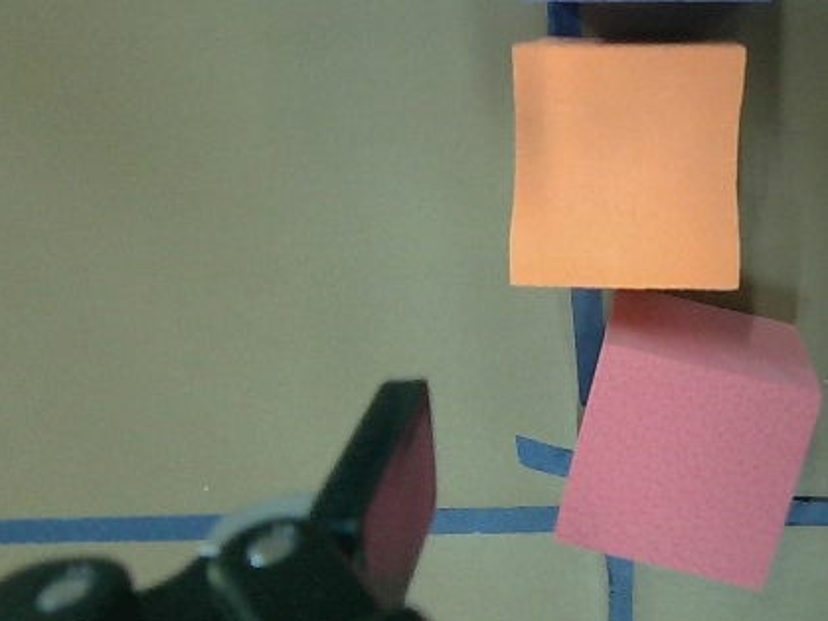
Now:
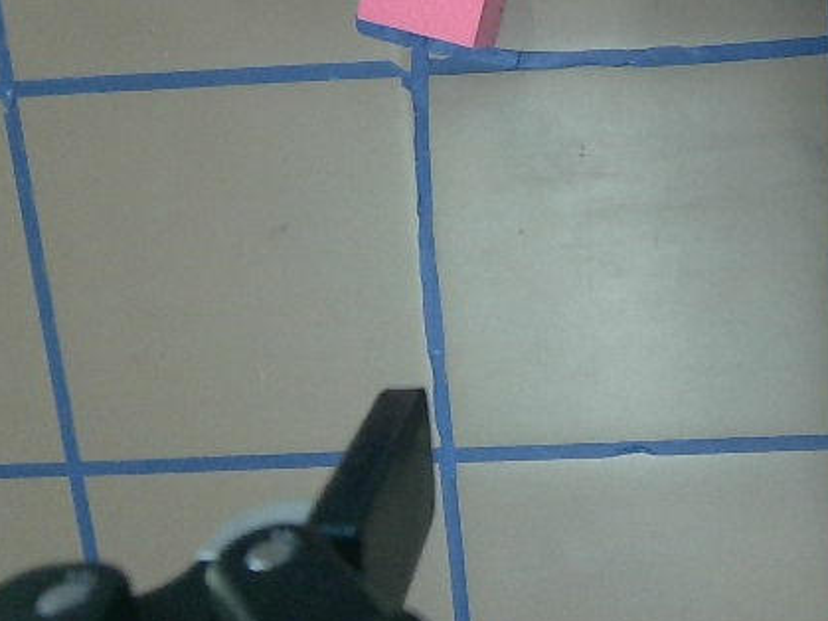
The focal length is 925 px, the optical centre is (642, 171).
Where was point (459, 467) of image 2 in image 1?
out of view
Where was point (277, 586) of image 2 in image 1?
on the gripper
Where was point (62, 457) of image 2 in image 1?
out of view
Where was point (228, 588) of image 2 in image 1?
on the gripper
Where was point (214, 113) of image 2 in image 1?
hidden
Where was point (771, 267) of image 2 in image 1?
out of view
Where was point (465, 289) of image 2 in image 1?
out of view
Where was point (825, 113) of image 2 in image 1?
out of view
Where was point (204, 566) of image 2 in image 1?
on the gripper
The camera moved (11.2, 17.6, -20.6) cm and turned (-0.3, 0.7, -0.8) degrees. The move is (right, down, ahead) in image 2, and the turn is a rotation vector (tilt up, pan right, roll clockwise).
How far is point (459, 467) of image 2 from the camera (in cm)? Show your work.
Match in image 1: out of view, so can't triangulate
Depth by eye ≈ 56.7 cm
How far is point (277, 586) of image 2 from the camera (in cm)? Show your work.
Match in image 1: it moves with the camera, so can't triangulate
Depth by eye ≈ 9.1 cm
